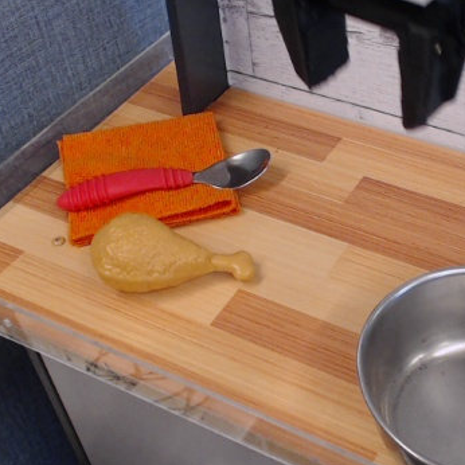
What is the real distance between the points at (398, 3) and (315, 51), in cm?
5.2
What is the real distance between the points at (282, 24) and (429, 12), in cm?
7.2
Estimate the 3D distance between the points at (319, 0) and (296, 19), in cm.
1.2
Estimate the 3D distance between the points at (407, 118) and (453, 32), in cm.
4.5
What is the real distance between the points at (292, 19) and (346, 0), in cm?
2.6
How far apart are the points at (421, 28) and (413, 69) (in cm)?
1.8
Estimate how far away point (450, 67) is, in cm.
32.5
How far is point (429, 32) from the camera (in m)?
0.288
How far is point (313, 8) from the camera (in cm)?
33.5
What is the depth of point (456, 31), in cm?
29.2
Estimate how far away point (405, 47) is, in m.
0.299
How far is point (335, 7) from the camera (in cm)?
32.4
